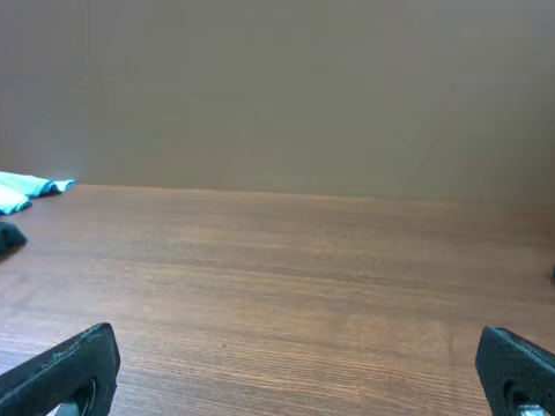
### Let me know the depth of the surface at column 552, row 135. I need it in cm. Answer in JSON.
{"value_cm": 50.1}

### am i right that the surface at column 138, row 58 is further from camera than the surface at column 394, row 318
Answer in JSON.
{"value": true}

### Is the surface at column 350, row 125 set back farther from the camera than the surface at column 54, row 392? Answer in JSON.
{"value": true}

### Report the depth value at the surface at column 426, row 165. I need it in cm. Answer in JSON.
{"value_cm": 56.9}

